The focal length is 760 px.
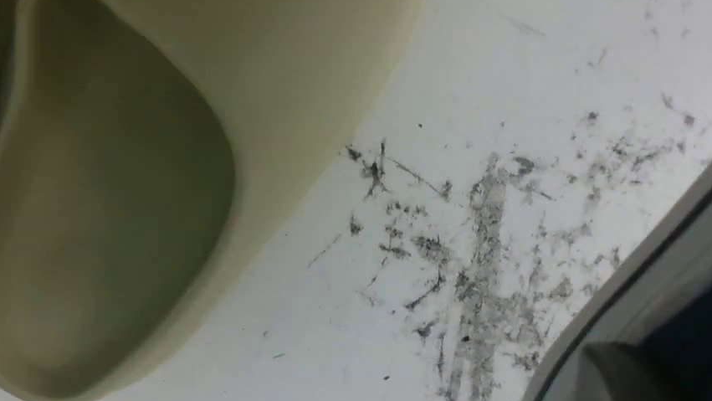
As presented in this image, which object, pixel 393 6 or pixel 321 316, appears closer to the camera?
pixel 393 6

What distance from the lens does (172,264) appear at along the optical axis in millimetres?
272

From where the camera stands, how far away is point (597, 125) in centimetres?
28.9

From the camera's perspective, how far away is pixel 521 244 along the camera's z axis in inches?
11.61

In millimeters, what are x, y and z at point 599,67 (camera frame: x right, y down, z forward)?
(89, -49, 286)

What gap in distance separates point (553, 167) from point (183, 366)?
16.5 cm

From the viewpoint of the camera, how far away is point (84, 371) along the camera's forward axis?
0.914 ft

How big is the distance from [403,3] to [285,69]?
5.9 cm

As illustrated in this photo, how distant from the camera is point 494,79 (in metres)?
0.288

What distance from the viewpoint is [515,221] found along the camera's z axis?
0.294 metres

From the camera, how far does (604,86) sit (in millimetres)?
287

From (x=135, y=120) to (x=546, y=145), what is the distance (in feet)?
0.499

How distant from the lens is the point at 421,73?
28.8 centimetres

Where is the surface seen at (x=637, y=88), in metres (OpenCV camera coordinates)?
(0.103, -0.041, 0.286)

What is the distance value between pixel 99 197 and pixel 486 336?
0.157 m

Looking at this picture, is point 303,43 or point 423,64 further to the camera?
point 423,64

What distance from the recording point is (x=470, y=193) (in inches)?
11.54

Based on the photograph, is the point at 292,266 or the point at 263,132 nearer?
the point at 263,132

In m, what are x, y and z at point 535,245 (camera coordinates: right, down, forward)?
(0.069, 0.017, 0.295)

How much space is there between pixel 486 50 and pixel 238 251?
4.65 inches

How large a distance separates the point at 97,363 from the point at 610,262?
19.7 centimetres
